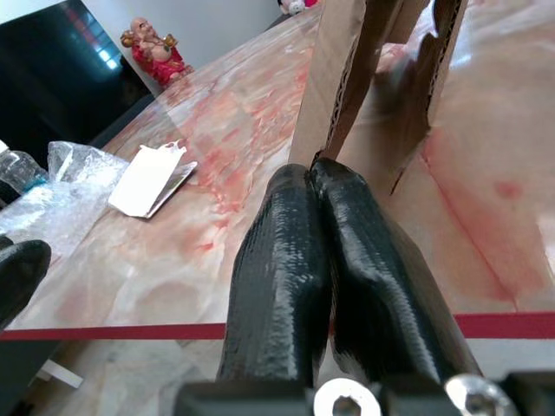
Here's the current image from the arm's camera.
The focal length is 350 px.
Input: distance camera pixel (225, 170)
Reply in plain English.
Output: The camera is separated from pixel (225, 170) by 36.8 centimetres.
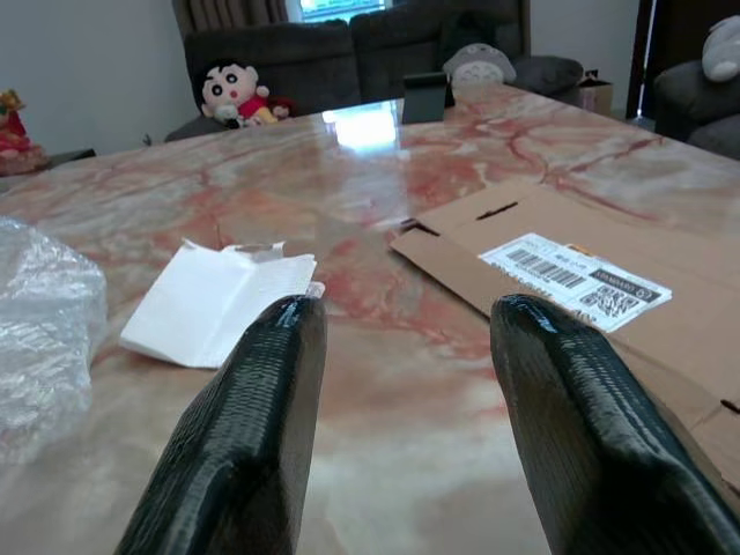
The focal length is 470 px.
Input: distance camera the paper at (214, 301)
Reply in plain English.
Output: The camera is separated from the paper at (214, 301) by 29.2 centimetres.
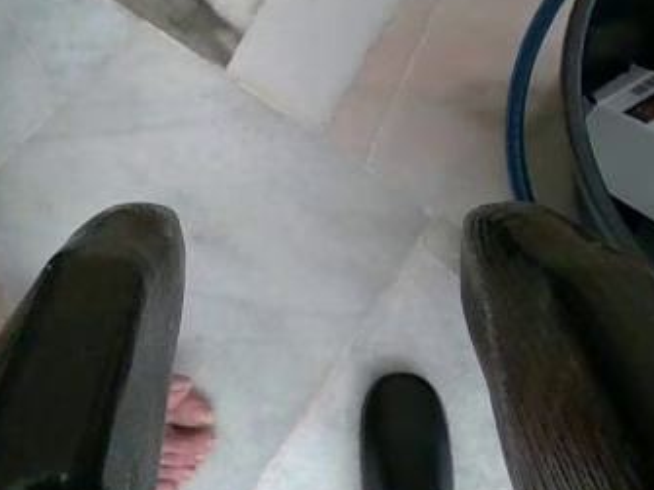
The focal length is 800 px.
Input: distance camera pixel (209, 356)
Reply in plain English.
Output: The camera is separated from pixel (209, 356) by 68.6 centimetres.
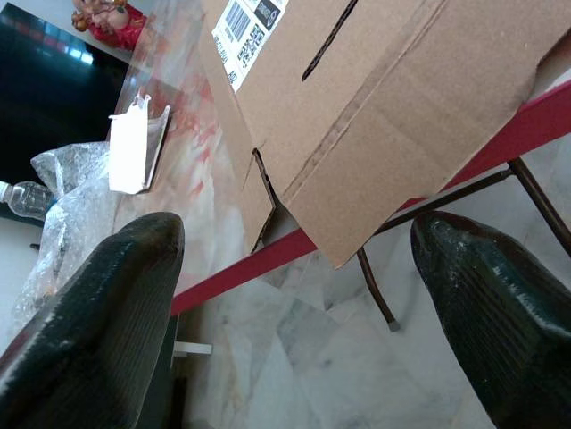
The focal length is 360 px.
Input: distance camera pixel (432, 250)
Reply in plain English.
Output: The camera is separated from pixel (432, 250) by 8.6 centimetres.
